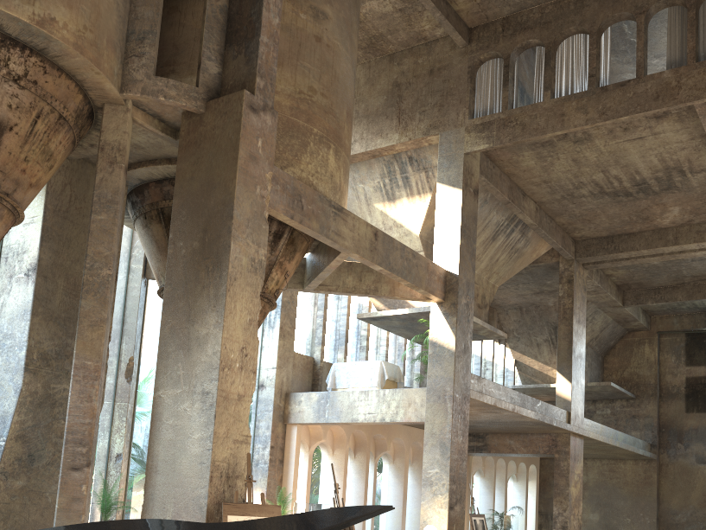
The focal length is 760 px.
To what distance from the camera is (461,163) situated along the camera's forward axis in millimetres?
16003

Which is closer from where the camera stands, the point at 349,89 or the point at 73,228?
the point at 73,228

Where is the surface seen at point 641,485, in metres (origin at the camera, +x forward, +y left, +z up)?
(27.20, -10.82, -8.16)

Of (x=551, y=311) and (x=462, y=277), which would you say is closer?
(x=462, y=277)

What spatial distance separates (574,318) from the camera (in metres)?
21.3

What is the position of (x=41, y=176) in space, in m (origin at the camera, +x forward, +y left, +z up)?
(9.75, 3.82, 1.05)

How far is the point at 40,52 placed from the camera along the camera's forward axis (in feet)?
29.7

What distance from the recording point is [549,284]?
24.1 m

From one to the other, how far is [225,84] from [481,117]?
7.21 m

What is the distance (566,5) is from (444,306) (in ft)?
20.5

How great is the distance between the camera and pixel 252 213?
9512 millimetres

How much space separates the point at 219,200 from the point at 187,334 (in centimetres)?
166

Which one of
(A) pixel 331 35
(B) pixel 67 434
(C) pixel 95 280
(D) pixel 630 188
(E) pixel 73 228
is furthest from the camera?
(D) pixel 630 188

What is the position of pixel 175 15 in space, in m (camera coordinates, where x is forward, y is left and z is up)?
(12.40, 2.67, 3.71)

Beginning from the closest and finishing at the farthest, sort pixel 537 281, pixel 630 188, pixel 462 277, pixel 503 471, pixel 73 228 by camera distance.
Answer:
pixel 73 228, pixel 462 277, pixel 630 188, pixel 537 281, pixel 503 471

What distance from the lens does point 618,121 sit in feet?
51.0

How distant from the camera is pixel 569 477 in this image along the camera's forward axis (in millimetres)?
19881

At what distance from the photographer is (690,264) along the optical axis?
23.1m

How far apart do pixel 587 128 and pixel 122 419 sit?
35.4ft

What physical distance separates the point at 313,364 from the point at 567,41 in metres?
9.00

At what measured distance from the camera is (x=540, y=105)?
15329 millimetres

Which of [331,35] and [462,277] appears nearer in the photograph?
[331,35]

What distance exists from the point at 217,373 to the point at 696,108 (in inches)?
394
